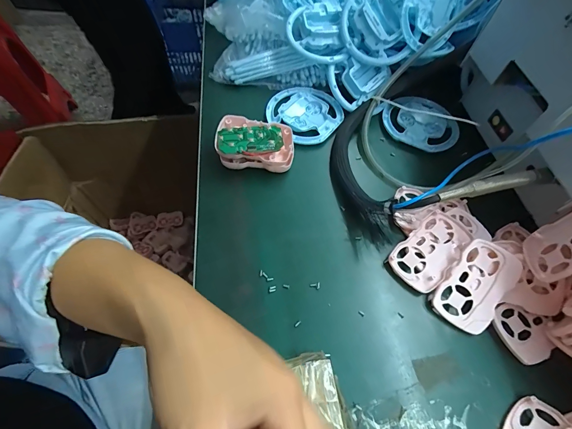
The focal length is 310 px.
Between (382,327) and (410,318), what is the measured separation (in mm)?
33

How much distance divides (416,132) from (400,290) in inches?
9.00

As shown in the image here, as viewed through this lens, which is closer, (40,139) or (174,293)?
(174,293)

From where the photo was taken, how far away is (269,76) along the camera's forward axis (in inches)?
18.25

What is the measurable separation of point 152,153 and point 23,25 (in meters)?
1.025

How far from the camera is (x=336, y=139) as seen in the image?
411 millimetres

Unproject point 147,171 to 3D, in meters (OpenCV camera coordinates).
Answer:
(-0.410, -0.127, 0.912)

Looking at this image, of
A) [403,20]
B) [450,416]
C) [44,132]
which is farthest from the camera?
[44,132]

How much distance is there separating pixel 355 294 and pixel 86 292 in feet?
0.769

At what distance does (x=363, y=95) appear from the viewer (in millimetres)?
428

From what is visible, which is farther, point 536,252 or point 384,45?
point 384,45

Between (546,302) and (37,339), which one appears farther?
(546,302)

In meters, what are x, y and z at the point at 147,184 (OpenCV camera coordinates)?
(-0.436, -0.093, 0.963)

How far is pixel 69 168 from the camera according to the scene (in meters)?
0.828

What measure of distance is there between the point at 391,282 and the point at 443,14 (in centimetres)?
35.3

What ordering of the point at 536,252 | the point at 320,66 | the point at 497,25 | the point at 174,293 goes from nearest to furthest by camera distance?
1. the point at 174,293
2. the point at 536,252
3. the point at 497,25
4. the point at 320,66

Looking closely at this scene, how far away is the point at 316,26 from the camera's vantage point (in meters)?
0.430

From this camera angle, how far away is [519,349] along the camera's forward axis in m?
0.289

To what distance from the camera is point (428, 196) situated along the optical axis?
31.2 centimetres

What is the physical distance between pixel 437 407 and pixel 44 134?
2.839 ft

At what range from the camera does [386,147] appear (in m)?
0.421

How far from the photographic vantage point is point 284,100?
0.443 meters

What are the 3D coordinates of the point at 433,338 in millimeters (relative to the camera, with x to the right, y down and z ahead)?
(145, 122, 300)
